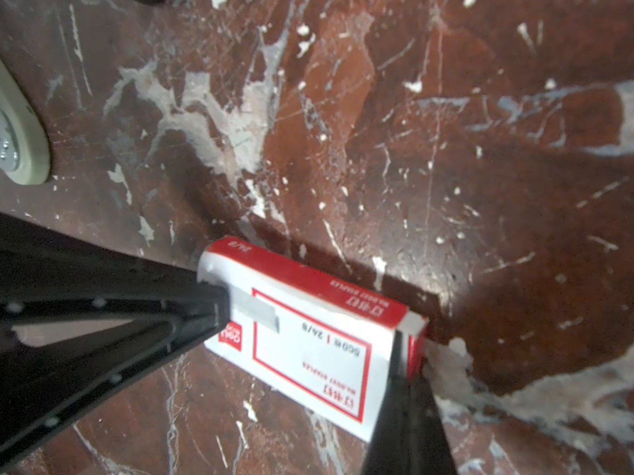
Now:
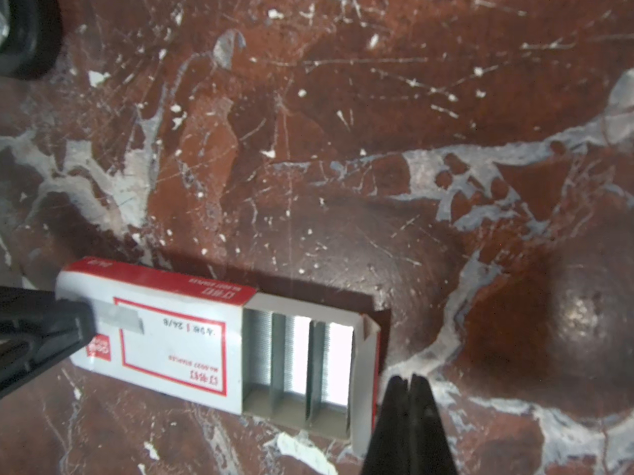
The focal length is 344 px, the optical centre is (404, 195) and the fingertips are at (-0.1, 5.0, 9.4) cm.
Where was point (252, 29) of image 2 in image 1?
out of view
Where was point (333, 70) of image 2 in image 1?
out of view
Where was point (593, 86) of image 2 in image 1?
out of view
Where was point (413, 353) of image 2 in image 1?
[584, 366]
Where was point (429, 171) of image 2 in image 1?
out of view
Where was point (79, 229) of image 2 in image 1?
[193, 171]
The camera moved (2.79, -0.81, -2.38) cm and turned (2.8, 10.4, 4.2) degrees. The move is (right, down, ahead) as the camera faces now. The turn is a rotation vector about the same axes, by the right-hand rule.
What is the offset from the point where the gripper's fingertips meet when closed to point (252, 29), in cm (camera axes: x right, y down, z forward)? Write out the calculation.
Match in image 1: out of view, so can't triangulate
Depth ≈ 10.2 cm
Right of the camera ≈ -4.5 cm
Down from the camera ≈ -4.7 cm
From the fingertips = (right, down, depth) - fingertips = (-4.5, -4.7, 10.2) - (-0.1, 5.0, 9.4) = (-4.4, -9.7, 0.8) cm
Would closing now pinch that exact spot? no
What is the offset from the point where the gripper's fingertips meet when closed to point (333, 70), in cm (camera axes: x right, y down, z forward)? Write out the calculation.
Match in image 1: out of view, so can't triangulate
Depth ≈ 9.9 cm
Right of the camera ≈ -2.0 cm
Down from the camera ≈ -3.4 cm
From the fingertips = (right, down, depth) - fingertips = (-2.0, -3.4, 9.9) - (-0.1, 5.0, 9.4) = (-1.9, -8.4, 0.5) cm
Would closing now pinch that exact spot? no
